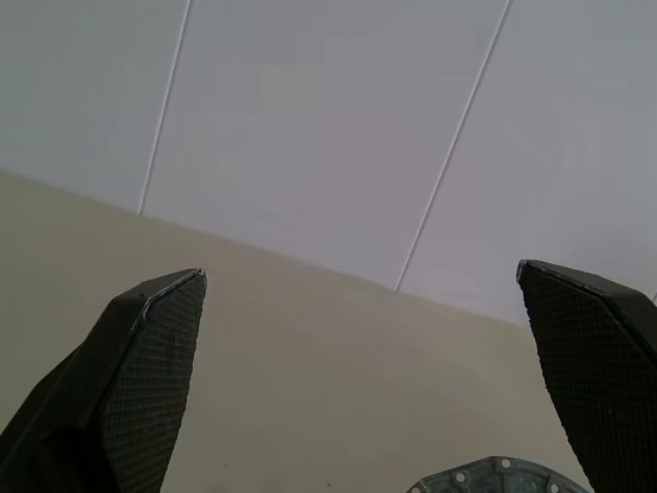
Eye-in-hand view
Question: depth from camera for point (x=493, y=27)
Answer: 577 mm.

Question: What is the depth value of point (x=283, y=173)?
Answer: 620 mm.

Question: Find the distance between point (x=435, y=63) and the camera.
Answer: 589 mm.

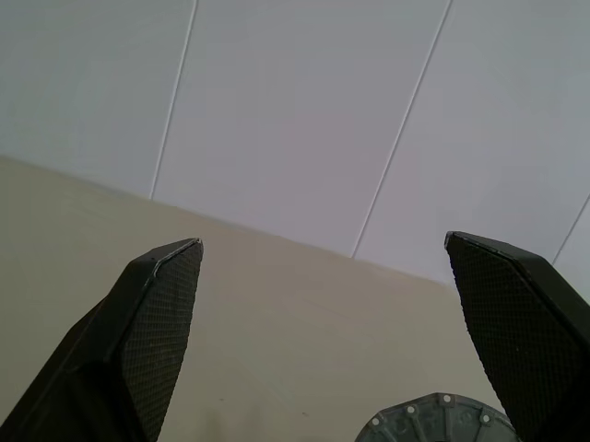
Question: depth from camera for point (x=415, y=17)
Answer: 553 mm.

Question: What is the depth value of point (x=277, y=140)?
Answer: 607 mm.

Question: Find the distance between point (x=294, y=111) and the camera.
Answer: 595 mm.

